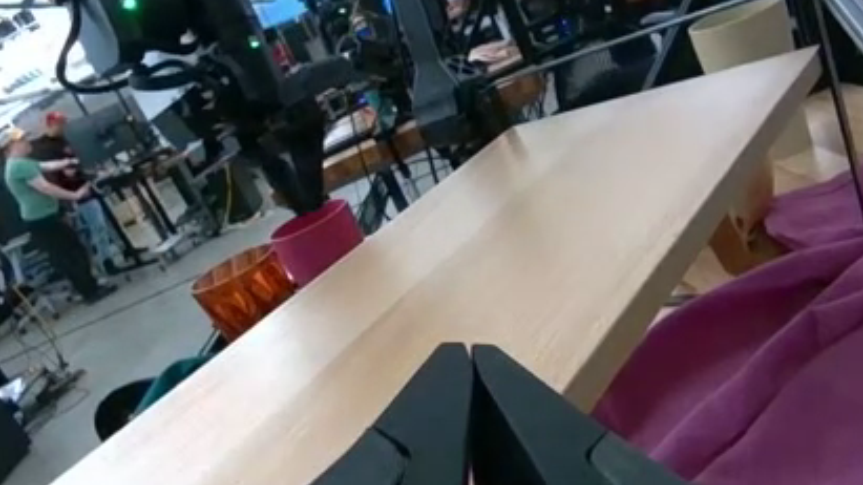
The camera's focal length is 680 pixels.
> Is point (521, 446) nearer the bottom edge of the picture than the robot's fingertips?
yes
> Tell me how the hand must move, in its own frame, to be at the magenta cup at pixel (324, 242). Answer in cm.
8 centimetres left, 11 centimetres down, 39 centimetres forward
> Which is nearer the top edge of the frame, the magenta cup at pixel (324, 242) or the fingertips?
the magenta cup at pixel (324, 242)
